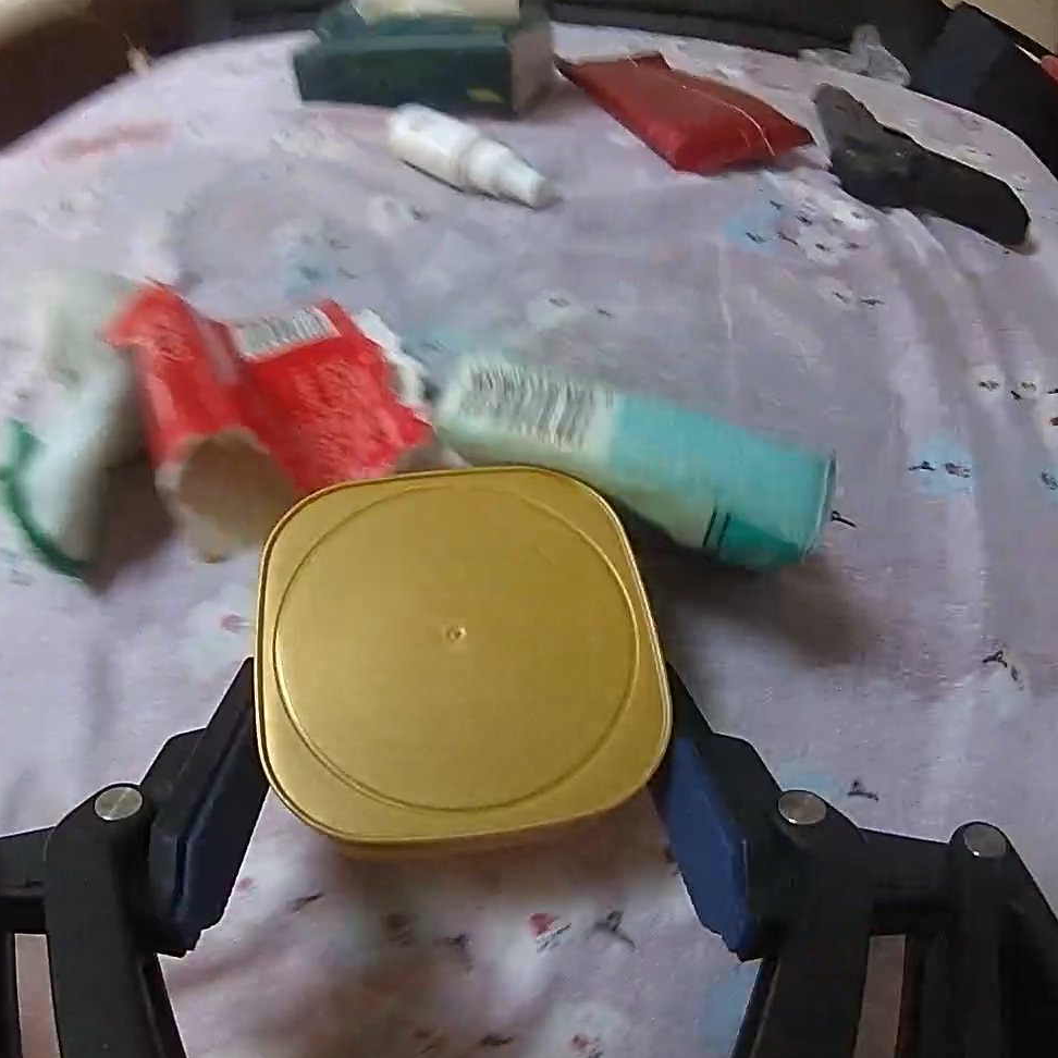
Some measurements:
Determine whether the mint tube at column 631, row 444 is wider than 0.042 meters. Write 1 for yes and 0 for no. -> 0
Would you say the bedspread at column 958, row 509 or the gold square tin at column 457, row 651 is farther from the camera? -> The bedspread
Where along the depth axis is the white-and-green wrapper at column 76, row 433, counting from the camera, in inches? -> 6.1 inches
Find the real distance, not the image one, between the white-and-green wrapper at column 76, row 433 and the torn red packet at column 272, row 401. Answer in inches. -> 2.1 inches
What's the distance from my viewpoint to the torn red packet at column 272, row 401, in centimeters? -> 16.1 centimeters
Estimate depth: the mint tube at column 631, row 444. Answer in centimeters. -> 10.7 centimeters
